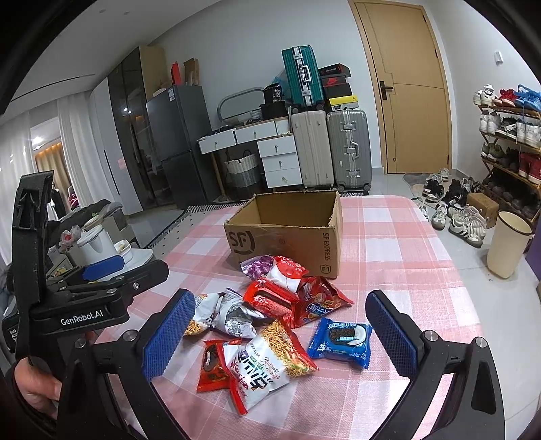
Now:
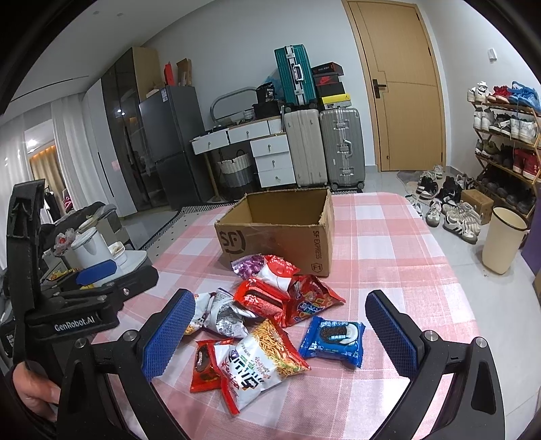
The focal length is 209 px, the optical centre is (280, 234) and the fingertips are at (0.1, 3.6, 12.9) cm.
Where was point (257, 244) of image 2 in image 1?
[266, 245]
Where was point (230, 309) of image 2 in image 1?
[239, 310]
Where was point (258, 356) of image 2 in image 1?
[267, 357]
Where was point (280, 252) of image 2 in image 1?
[289, 253]
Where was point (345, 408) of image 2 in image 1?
[352, 409]
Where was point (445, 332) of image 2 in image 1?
[450, 335]
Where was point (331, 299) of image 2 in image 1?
[339, 301]
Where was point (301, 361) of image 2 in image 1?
[309, 362]
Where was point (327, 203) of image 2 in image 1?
[336, 205]
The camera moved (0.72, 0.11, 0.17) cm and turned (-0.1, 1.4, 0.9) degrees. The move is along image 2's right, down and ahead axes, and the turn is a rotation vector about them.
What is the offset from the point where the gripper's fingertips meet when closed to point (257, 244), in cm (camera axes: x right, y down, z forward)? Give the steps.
Same point in image 1: (266, 245)
Lens distortion: small
Without the rotation = (266, 245) rotated by (0.1, -1.4, -0.9) degrees = (261, 245)
Shift in x = 261 - 257 = 4 px, too small to triangulate
Estimated depth ~ 34.6 cm
Right of the camera = (x - centre x) * depth / focal length = (257 - 280) * 34.6 / 209 = -3.8 cm
Down from the camera = (y - centre y) * depth / focal length = (244 - 234) * 34.6 / 209 = 1.7 cm
Offset = (right, down, depth) - fingertips = (-3.8, 1.7, 34.6) - (0.1, 3.6, 12.9) = (-3.9, -1.9, 21.7) cm
If I closed now, would that point be between the fingertips? no
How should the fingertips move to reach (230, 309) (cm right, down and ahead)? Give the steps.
Same point in image 1: (239, 310)
Lens distortion: small
Without the rotation = (239, 310) rotated by (0.1, -1.4, -0.9) degrees = (235, 311)
Shift in x = 235 - 230 = 5 px, too small to triangulate
Estimated depth ~ 25.7 cm
Right of the camera ~ -6.6 cm
Down from the camera ~ 9.9 cm
Offset = (right, down, depth) - fingertips = (-6.6, 9.9, 25.7) - (0.1, 3.6, 12.9) = (-6.7, 6.3, 12.8) cm
If I closed now, would that point be between the fingertips? no
